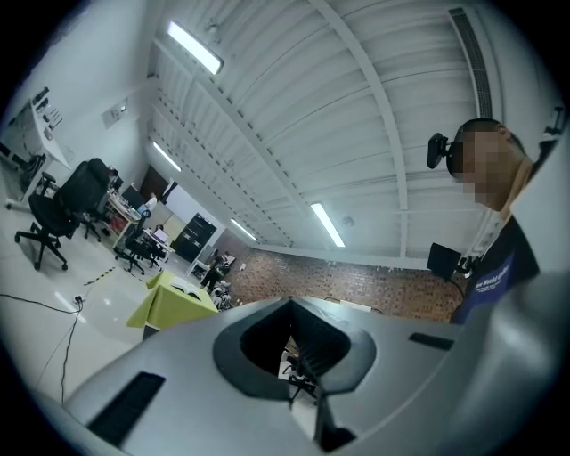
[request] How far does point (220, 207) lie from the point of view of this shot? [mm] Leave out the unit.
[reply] 4546
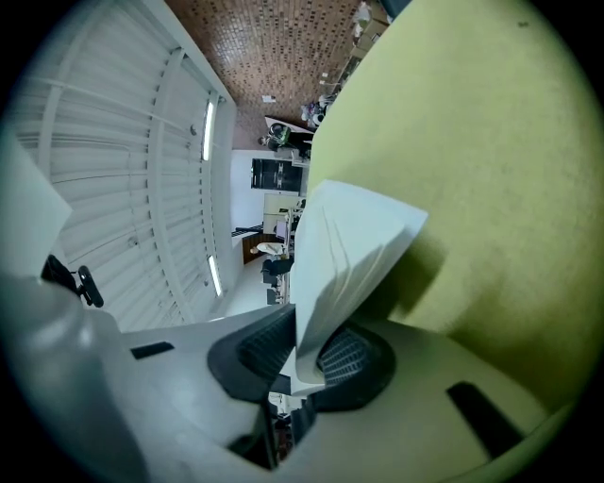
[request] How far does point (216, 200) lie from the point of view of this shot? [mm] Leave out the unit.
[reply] 3390
